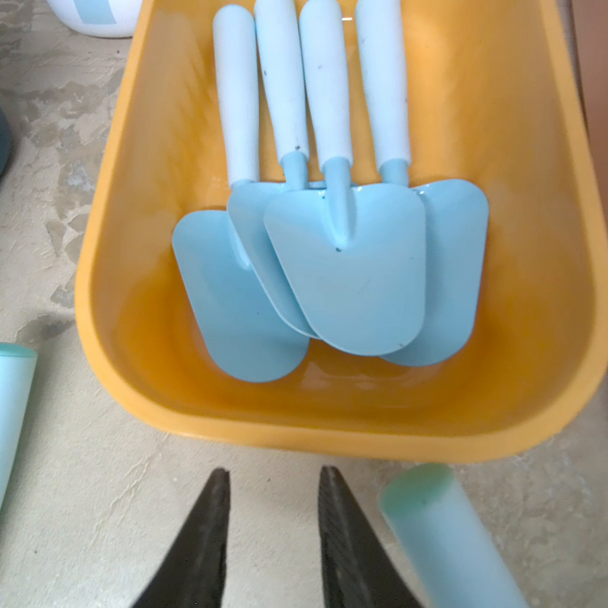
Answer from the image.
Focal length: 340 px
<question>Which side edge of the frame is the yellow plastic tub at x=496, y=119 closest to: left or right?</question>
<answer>right</answer>
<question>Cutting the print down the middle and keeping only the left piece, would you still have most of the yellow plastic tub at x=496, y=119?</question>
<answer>no</answer>
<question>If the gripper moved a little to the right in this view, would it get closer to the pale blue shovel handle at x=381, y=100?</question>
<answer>yes</answer>
